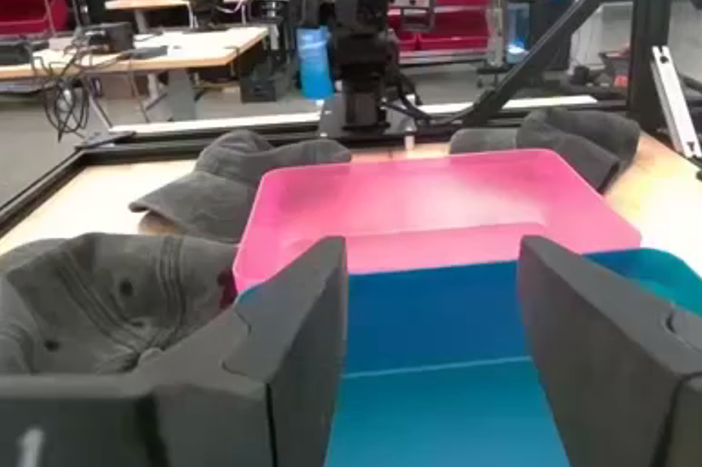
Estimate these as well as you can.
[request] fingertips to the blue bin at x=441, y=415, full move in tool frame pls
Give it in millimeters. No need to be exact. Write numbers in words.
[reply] Right: twenty-one millimetres, down: one hundred eighty-four millimetres, forward: one hundred fifty-eight millimetres
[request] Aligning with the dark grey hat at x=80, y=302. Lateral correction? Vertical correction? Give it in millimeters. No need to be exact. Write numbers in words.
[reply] Left: two hundred sixteen millimetres, down: one hundred sixty-nine millimetres
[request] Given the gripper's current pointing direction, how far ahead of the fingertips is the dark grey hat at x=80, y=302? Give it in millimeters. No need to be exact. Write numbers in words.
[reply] Two hundred forty-four millimetres
